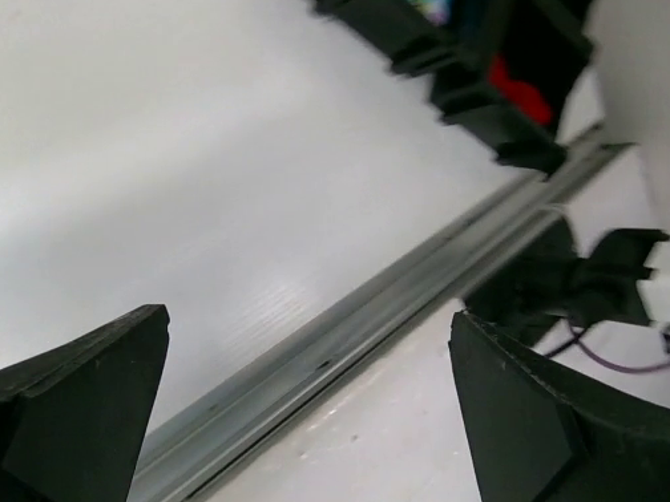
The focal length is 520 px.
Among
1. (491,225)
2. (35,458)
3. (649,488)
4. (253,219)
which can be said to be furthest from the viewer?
(491,225)

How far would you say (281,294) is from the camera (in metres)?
0.421

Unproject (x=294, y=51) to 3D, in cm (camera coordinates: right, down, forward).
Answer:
(-3.3, -16.2, 42.6)

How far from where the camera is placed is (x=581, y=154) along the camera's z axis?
68.4 centimetres

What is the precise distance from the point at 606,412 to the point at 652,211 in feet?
2.587

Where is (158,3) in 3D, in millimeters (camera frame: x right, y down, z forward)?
(-123, -174, 365)

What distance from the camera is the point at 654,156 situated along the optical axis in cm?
71.4

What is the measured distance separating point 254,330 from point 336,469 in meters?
0.147

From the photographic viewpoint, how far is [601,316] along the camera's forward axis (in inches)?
18.91

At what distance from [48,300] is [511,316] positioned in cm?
44.5

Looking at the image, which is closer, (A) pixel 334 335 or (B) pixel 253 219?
(B) pixel 253 219

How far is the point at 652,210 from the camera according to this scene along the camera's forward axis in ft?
2.441

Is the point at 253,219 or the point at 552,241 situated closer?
the point at 253,219

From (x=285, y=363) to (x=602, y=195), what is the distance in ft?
1.586

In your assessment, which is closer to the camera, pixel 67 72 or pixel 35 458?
pixel 35 458

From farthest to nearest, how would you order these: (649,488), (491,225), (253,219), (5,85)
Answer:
(491,225) > (253,219) > (5,85) > (649,488)

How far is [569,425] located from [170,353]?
0.336 m

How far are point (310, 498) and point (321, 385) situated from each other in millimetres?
93

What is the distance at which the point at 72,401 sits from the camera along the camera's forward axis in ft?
0.310

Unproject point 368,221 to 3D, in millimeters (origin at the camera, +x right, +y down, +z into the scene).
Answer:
(30, -27, 470)

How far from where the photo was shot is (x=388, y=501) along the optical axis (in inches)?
19.06

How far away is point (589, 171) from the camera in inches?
26.94

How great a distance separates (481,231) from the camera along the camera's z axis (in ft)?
1.867
